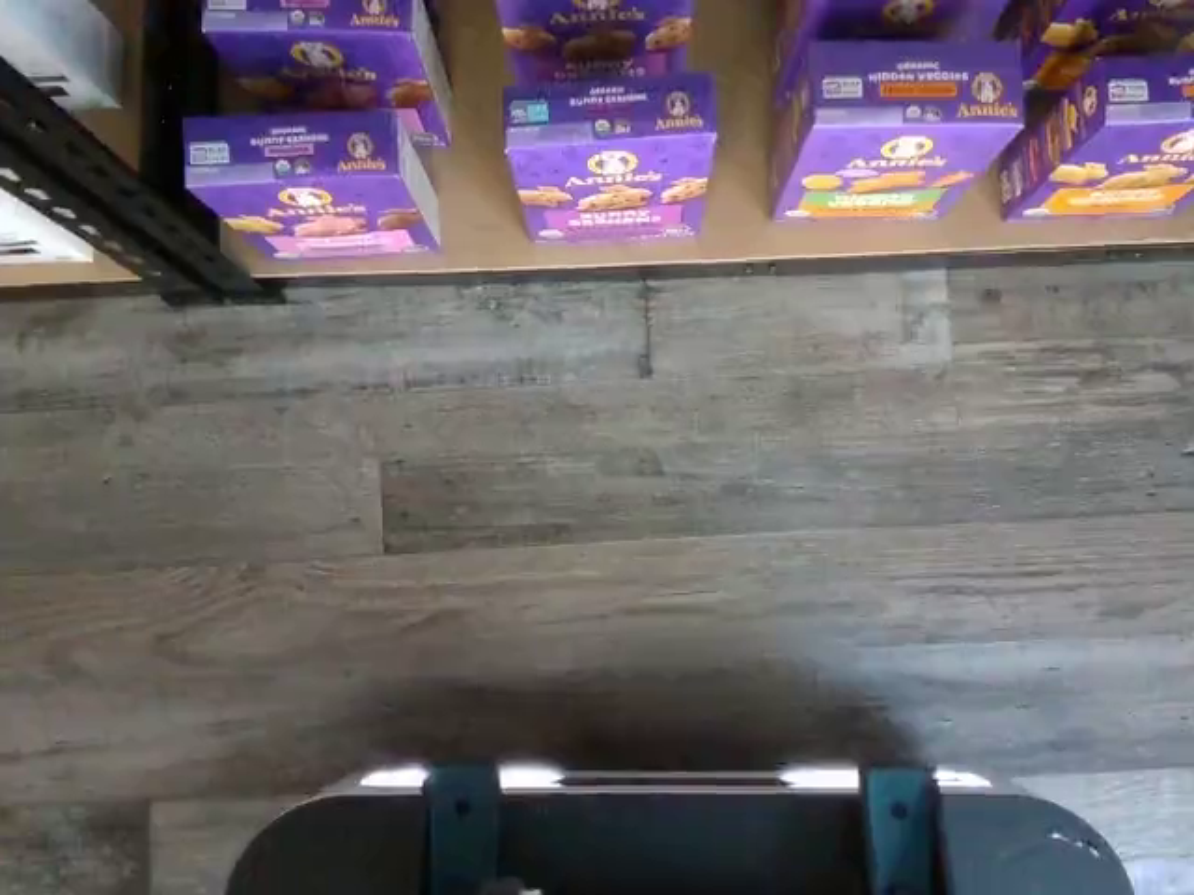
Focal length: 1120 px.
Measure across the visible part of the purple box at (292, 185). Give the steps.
Actual size ≈ 18.0 cm
Edge pixels: (188, 189), (430, 181)
Apparent size = √((430 − 188)² + (189 − 181)²) = 242 px
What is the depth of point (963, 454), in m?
0.974
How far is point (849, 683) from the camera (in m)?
0.950
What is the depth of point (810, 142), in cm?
75.8
